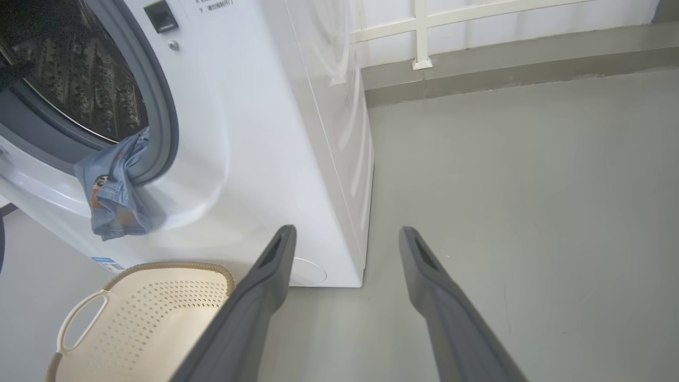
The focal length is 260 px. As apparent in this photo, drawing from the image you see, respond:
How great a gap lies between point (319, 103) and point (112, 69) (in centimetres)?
57.5

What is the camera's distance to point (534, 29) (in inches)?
34.31

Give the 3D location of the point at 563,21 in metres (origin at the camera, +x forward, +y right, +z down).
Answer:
(0.839, 0.761, -0.563)

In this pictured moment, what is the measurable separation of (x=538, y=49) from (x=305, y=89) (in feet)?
3.130

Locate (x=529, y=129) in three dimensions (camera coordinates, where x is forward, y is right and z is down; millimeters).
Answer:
(664, 494, -150)

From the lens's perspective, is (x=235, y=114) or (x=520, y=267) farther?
(x=520, y=267)

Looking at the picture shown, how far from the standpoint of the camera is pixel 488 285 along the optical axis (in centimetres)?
43.1

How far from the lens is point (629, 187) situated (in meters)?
0.483

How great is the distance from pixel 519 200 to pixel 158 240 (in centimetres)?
69.0

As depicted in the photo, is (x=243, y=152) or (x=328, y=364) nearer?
(x=243, y=152)

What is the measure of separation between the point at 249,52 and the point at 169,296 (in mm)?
534

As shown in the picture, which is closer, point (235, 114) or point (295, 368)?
point (235, 114)

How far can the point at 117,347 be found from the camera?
449mm

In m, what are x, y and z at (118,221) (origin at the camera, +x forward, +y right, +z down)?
(0.354, -0.309, 0.048)

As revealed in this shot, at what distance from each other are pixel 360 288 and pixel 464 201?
11.54 inches

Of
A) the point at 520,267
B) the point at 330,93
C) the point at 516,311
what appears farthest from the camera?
the point at 520,267

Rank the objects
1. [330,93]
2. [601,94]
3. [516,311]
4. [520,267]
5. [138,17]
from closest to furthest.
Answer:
[138,17] → [330,93] → [516,311] → [520,267] → [601,94]

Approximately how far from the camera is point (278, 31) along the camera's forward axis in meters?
0.205

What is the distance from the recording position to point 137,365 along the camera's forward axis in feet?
1.541

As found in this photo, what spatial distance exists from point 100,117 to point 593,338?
920 millimetres

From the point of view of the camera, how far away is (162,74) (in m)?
0.247

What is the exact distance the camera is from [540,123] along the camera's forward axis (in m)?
0.669

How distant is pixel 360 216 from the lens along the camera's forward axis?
483 millimetres
